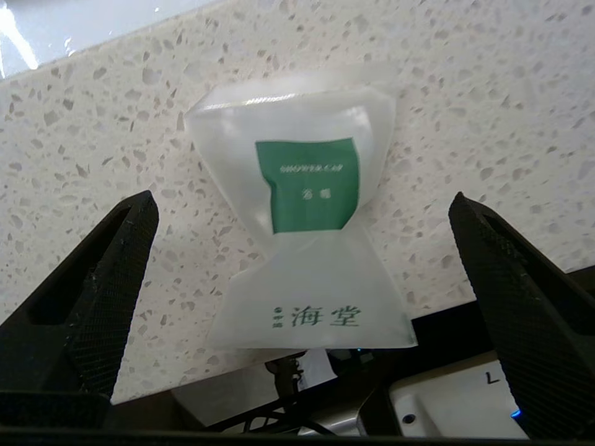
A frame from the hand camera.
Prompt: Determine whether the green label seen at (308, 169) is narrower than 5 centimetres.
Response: yes

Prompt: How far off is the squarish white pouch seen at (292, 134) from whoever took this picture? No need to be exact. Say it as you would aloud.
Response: eleven centimetres

